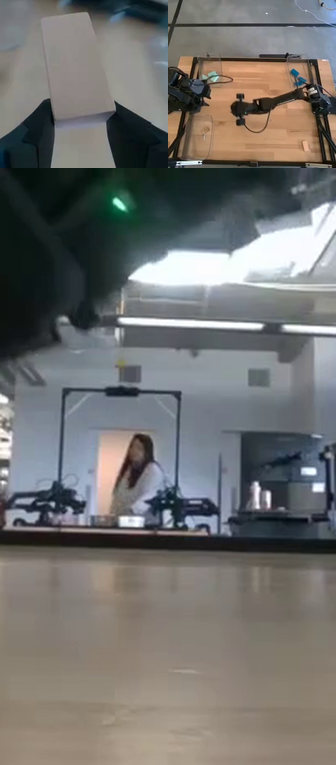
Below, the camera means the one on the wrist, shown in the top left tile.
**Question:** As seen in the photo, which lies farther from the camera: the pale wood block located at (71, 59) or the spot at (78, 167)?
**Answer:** The more distant is the spot at (78, 167).

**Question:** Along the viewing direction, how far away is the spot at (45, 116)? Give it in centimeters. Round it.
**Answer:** The spot at (45, 116) sits about 8 centimeters away.

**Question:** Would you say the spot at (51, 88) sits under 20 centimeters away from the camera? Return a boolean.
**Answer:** true

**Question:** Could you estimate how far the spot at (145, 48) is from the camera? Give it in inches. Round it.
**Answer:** Maybe 13 inches.

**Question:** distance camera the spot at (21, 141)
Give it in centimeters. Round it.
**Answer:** That's 6 centimeters.

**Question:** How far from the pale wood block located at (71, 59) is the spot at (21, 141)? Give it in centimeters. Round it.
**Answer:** Around 6 centimeters.

